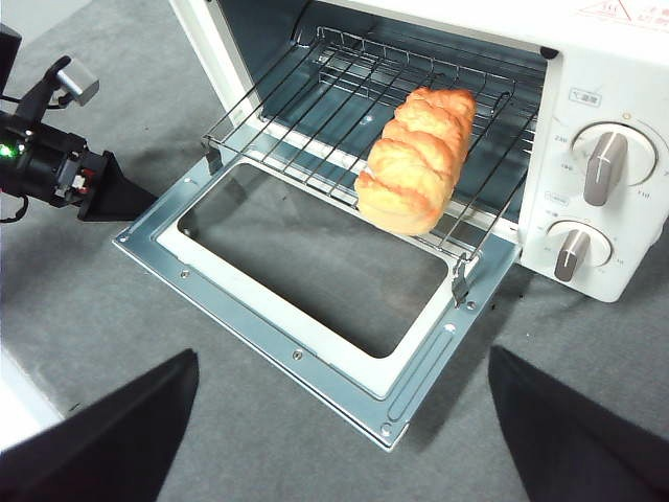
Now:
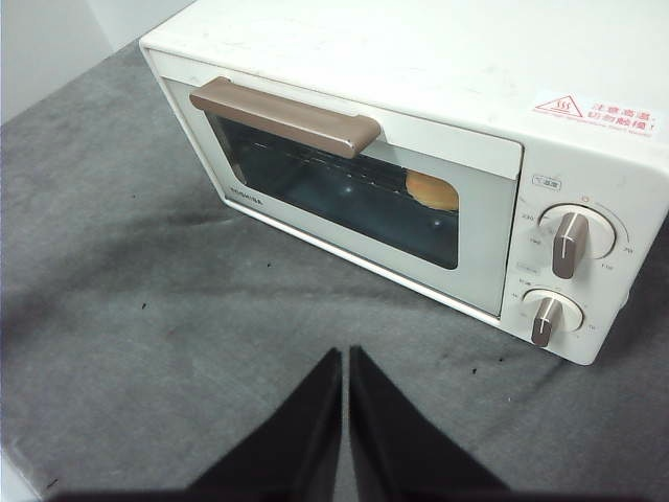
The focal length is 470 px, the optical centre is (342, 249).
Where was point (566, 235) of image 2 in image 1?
[602, 157]
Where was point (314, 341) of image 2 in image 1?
[329, 276]
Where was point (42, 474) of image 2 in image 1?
[65, 398]
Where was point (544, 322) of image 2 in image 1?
[569, 255]
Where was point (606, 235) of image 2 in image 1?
[646, 158]
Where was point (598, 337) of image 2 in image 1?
[626, 272]
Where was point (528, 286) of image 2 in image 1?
[555, 217]
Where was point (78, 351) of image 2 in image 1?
[96, 283]
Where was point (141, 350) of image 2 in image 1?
[158, 283]
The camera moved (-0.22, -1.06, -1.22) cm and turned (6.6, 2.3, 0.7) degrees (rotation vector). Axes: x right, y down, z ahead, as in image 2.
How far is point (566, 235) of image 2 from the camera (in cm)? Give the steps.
In image 1: (602, 157)
Lens distortion: small
With the camera's turn undone = (602, 157) rotated by (-6.6, -2.3, -0.7) degrees = (573, 211)
Parallax in y = 211 - 235 = -24 px
Pixels from centre = 211 - 249 = -38 px
Depth = (focal length * move down - pixels from centre * move ahead) / parallax = (470 * (-1.06) - (-38) * (-1.22)) / (-24) = (-498.2 - 46.36) / (-24) = -544.56 / (-24) = 22.7 cm
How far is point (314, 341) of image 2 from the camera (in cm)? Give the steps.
In image 1: (329, 276)
Lens distortion: small
With the camera's turn undone = (329, 276) rotated by (-6.6, -2.3, -0.7) degrees = (310, 331)
Parallax in y = 331 - 341 = -10 px
Pixels from centre = 331 - 249 = 82 px
Depth = (focal length * move down - pixels from centre * move ahead) / parallax = (470 * (-1.06) - 82 * (-1.22)) / (-10) = (-498.2 - (-100.04)) / (-10) = -398.16 / (-10) = 39.8 cm
